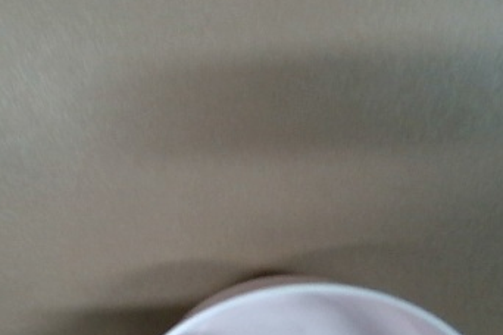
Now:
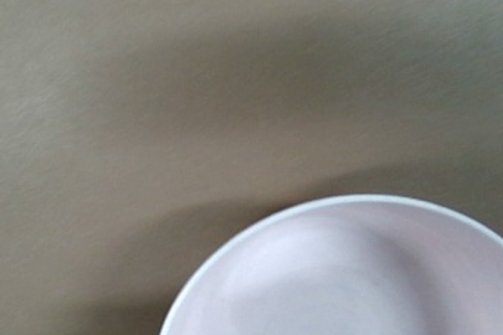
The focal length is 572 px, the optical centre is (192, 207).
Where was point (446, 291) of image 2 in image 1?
out of view
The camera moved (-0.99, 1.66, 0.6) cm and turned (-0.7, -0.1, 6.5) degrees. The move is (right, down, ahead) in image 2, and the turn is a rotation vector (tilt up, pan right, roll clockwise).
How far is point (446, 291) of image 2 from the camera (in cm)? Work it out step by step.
Same point in image 1: out of view, so can't triangulate
Estimated depth ≈ 18.2 cm
